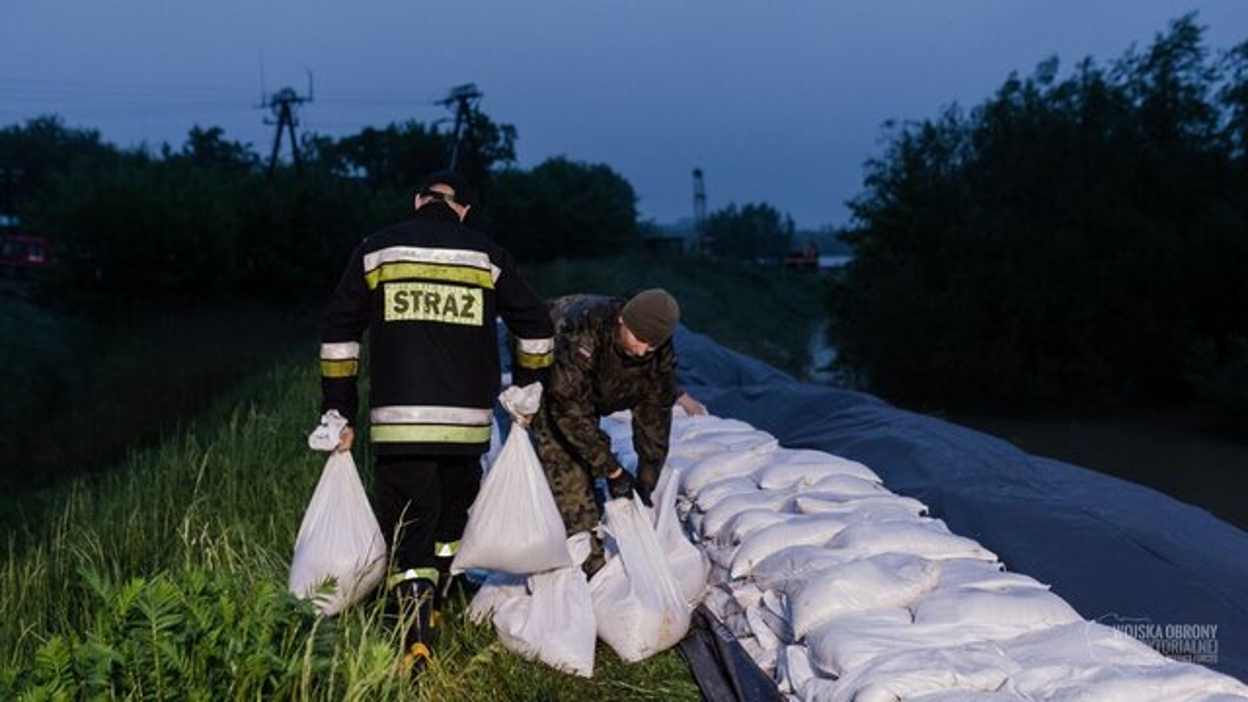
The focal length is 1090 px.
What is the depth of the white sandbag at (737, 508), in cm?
441.0
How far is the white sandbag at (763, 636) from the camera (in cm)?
353.1
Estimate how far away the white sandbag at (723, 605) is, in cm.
393.2
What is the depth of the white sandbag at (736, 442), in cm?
523.0
